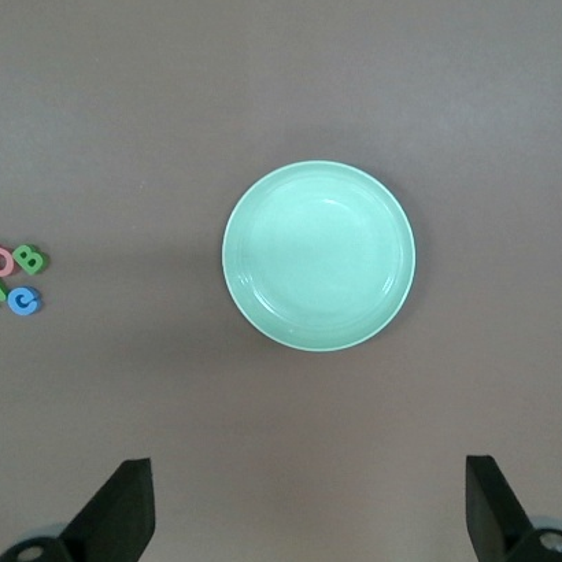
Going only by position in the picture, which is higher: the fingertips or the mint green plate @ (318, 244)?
the mint green plate @ (318, 244)

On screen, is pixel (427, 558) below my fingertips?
yes

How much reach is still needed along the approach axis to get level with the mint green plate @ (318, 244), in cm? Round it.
about 41 cm

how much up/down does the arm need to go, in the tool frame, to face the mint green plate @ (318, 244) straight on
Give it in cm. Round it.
up: 4 cm

